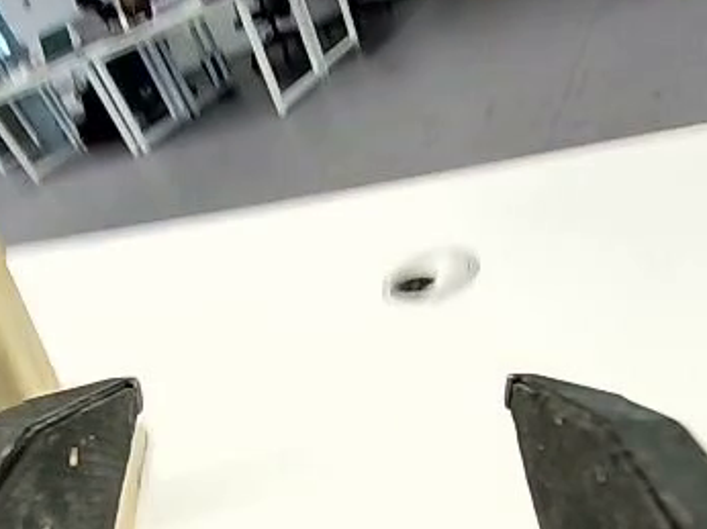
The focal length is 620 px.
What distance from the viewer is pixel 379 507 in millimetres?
241

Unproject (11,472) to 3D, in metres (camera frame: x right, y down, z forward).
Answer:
(-0.036, 0.022, 0.062)

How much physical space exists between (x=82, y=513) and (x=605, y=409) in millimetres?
68

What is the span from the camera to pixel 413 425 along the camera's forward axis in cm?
27.5

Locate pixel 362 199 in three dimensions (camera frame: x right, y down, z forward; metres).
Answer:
(0.007, -0.050, 0.507)

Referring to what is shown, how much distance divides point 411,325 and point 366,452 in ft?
0.302

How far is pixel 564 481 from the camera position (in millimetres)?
81

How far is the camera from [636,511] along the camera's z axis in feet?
0.207

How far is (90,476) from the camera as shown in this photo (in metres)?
0.079

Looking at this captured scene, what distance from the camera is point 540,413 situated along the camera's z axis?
90 millimetres

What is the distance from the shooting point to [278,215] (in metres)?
0.543

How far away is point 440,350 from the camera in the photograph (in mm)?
316

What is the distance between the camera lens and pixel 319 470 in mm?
271

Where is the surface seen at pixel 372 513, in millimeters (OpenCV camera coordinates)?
(8, 101, 240)
